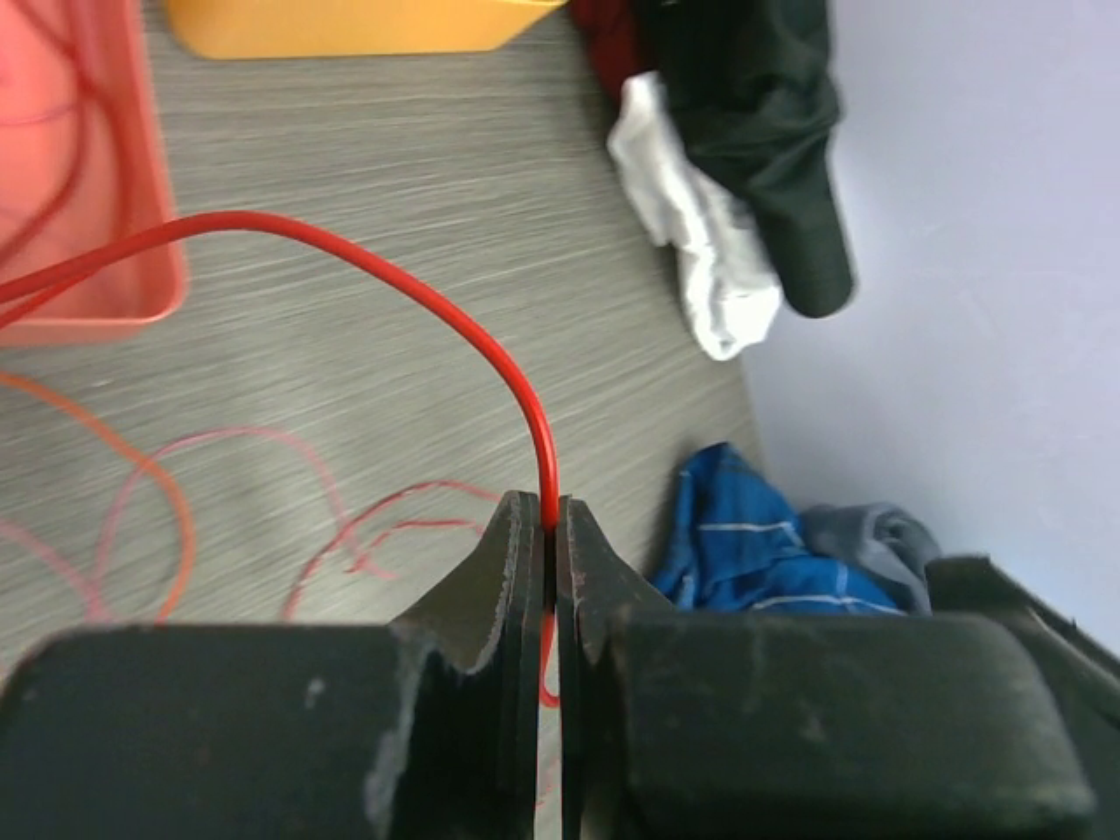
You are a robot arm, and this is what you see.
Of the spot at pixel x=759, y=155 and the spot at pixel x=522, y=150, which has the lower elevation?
the spot at pixel x=522, y=150
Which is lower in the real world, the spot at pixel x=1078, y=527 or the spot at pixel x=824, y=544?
the spot at pixel x=824, y=544
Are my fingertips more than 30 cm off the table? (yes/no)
no
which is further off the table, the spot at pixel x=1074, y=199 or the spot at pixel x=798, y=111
the spot at pixel x=1074, y=199
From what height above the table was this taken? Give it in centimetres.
30.7 cm
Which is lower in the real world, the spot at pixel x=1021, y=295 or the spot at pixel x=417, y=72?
the spot at pixel x=417, y=72
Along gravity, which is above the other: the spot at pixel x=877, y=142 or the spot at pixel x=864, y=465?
the spot at pixel x=877, y=142
